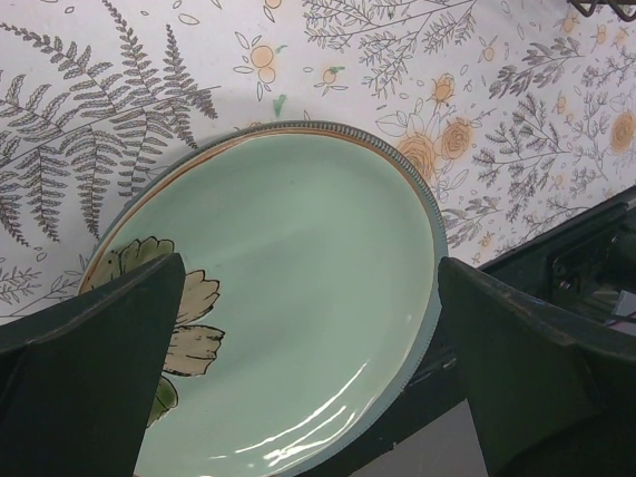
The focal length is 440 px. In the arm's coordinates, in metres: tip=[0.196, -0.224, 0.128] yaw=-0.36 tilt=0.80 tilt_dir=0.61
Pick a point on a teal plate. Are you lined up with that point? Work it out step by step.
Teal plate: pixel (305, 229)
Spot straight below the gripper: (226, 213)
Gap right in the picture ≈ 0.049 m
Gap up in the picture ≈ -0.016 m
Picture right, in the arm's axes = (cos(yaw), sin(yaw)) = (cos(-0.36), sin(-0.36)) = (0.936, -0.352)
Picture up, in the arm's axes = (-sin(yaw), cos(yaw)) = (0.352, 0.936)
Move = gap right · picture right + gap up · picture up = 0.049 · (0.936, -0.352) + (-0.016) · (0.352, 0.936) = (0.040, -0.032) m
Goal = tip + move = (0.196, -0.224) + (0.040, -0.032) = (0.236, -0.256) m
Length of the move = √(0.040² + (-0.032)²) = 0.051 m
Lined up (within 0.02 m)? 0.051 ≥ 0.02, so no
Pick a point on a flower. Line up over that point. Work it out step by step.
Flower: pixel (623, 130)
Spot straight below the gripper: (226, 213)
Gap right in the picture ≈ 0.402 m
Gap up in the picture ≈ 0.032 m
Picture right, in the arm's axes = (cos(yaw), sin(yaw)) = (cos(-0.36), sin(-0.36)) = (0.936, -0.352)
Picture up, in the arm's axes = (-sin(yaw), cos(yaw)) = (0.352, 0.936)
Move = gap right · picture right + gap up · picture up = 0.402 · (0.936, -0.352) + 0.032 · (0.352, 0.936) = (0.388, -0.112) m
Goal = tip + move = (0.196, -0.224) + (0.388, -0.112) = (0.584, -0.336) m
Length of the move = √(0.388² + (-0.112)²) = 0.404 m
Already lined up (within 0.02 m)? 0.404 ≥ 0.02, so no
